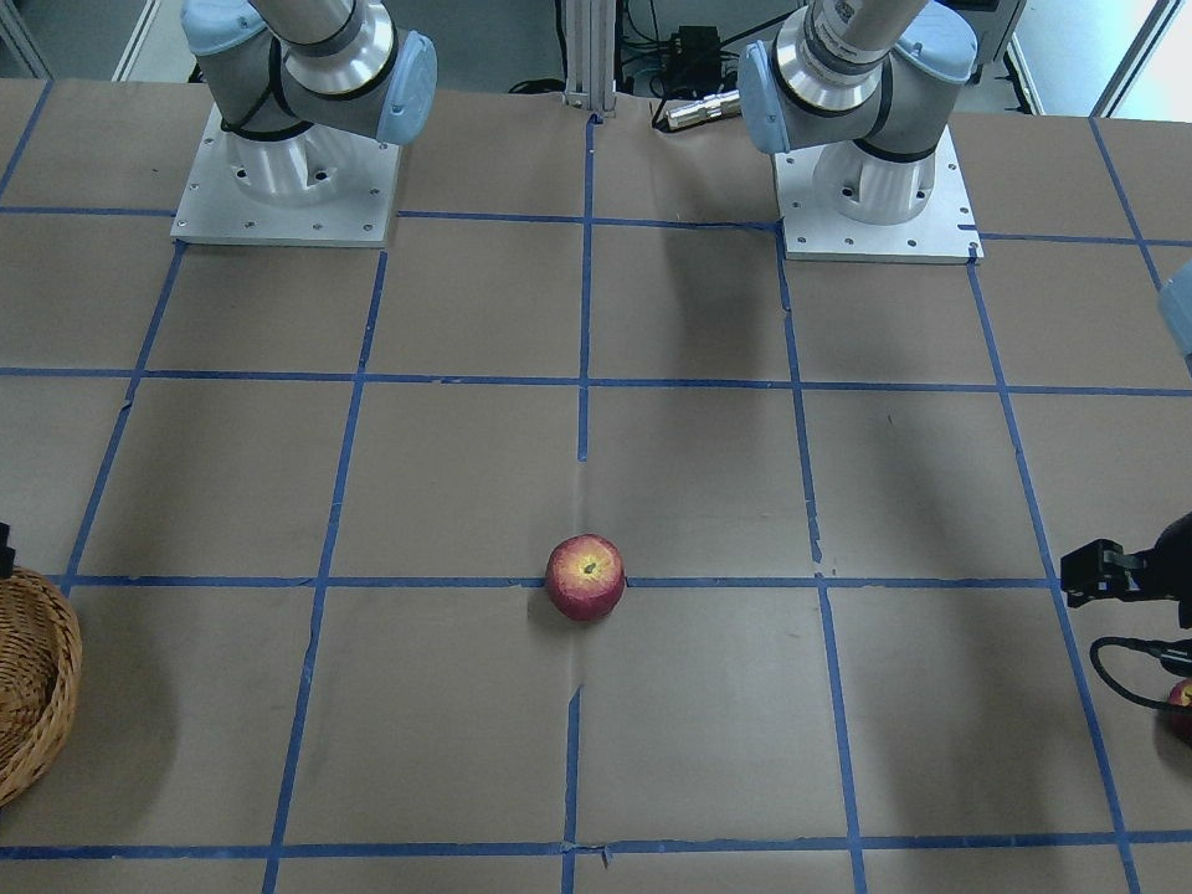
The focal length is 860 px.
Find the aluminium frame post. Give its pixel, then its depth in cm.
(590, 27), 109.2 cm
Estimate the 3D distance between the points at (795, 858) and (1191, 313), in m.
0.52
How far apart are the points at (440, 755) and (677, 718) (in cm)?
21.4
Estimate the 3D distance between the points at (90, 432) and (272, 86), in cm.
41.1
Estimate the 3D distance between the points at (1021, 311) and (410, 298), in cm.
73.2
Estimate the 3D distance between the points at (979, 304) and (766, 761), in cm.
61.1
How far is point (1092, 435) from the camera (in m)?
0.97
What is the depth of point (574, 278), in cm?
103.7
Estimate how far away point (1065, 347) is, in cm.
103.0
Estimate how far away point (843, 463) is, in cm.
93.7
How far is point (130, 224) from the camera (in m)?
1.05
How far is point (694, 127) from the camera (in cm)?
116.8
